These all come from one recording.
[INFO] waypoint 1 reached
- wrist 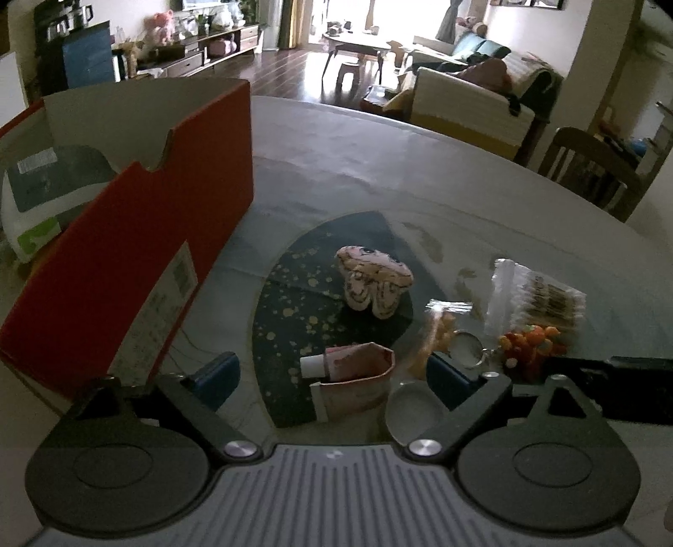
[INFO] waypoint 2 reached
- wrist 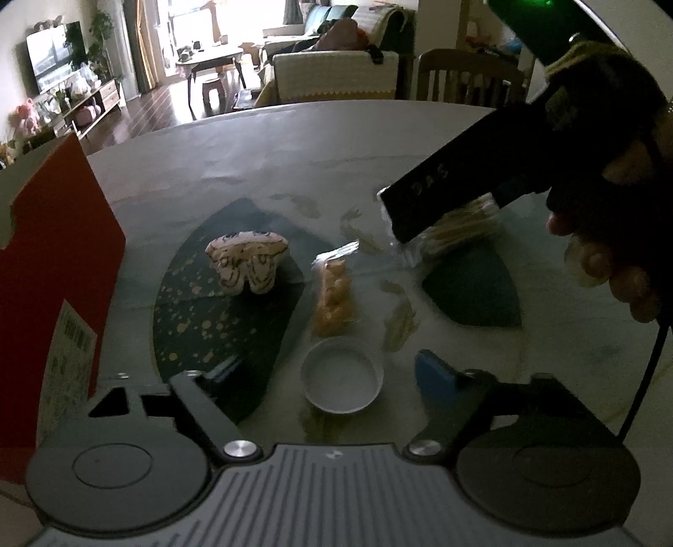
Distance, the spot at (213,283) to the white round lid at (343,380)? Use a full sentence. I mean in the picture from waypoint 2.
The actual distance between the spot at (213,283) and the white round lid at (343,380) is close to 10.7 cm.
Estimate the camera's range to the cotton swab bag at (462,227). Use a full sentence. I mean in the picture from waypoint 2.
In camera coordinates, the cotton swab bag at (462,227) has a depth of 20.7 cm.
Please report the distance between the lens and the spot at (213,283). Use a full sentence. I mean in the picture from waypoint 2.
Along the camera's viewing axis, the spot at (213,283) is 19.7 cm out.
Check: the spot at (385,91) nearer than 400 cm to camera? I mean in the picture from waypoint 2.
yes
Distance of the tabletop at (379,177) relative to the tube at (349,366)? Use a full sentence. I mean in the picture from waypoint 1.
The direct distance between the tube at (349,366) and the tabletop at (379,177) works out to 21.5 cm.
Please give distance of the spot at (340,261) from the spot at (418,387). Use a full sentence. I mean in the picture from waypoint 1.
From the spot at (340,261) to the spot at (418,387) it is 9.2 cm.
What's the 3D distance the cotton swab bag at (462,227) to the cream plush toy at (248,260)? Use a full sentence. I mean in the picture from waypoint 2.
As the crow flies, the cotton swab bag at (462,227) to the cream plush toy at (248,260) is 14.5 cm.
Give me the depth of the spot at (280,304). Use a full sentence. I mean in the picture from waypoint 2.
The z-distance from the camera to the spot at (280,304) is 18.7 cm.
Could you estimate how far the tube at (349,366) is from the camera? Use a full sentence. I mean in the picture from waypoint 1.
Along the camera's viewing axis, the tube at (349,366) is 16.0 cm out.
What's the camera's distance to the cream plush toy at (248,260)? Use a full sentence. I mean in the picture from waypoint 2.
The depth of the cream plush toy at (248,260) is 17.1 cm.
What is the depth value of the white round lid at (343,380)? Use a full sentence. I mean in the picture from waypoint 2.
The distance between the camera and the white round lid at (343,380) comes out to 15.3 cm.
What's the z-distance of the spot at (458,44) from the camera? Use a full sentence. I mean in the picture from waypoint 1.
The distance between the lens and the spot at (458,44) is 294.9 cm.
